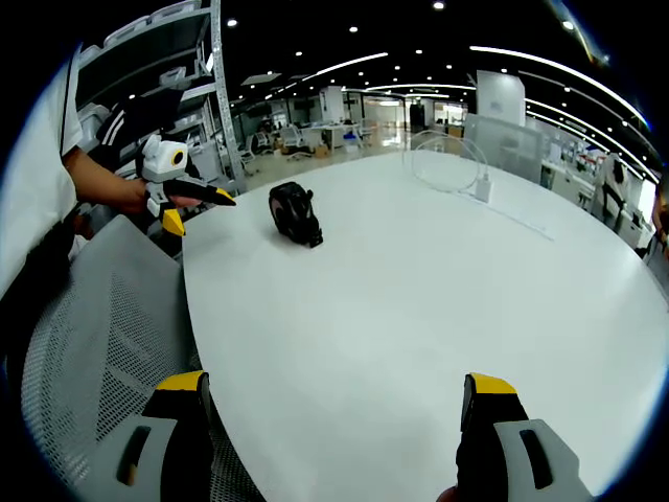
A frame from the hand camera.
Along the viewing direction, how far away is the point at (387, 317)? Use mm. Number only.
213

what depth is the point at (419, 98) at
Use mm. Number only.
4227

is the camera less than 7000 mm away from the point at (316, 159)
yes

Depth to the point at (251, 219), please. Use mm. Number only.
435

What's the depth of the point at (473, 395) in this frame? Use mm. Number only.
78

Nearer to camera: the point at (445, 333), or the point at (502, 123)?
point at (445, 333)

